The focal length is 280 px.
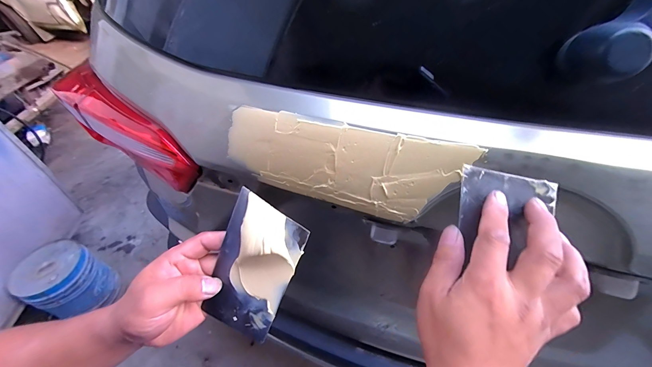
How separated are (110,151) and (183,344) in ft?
5.156

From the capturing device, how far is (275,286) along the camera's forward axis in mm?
264

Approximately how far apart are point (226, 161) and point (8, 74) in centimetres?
231.8

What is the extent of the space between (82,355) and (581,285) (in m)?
0.421

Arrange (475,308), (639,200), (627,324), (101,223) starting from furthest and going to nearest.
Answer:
(101,223) > (627,324) > (639,200) > (475,308)

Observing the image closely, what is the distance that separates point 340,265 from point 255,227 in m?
0.271

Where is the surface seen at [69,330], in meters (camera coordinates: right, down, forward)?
(-0.247, 0.142, 0.273)

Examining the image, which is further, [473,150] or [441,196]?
[441,196]

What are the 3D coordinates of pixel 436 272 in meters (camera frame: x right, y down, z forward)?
(0.090, 0.072, 0.228)

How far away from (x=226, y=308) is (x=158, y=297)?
0.212ft

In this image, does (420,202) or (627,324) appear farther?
(627,324)

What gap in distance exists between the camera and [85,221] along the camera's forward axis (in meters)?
1.761

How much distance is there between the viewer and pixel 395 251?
1.411 feet

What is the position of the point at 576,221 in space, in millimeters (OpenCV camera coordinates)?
(239, 37, 269)

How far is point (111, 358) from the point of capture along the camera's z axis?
27.8 centimetres

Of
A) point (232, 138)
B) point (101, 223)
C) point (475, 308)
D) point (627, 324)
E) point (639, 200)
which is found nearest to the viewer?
point (475, 308)

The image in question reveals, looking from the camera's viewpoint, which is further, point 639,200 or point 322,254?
point 322,254

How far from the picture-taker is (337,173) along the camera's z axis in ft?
1.015

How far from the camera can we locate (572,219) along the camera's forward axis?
0.269 meters

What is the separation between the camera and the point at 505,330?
191 millimetres

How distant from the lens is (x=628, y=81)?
0.857 m

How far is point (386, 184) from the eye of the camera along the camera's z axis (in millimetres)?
296

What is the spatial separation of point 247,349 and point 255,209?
4.215 feet
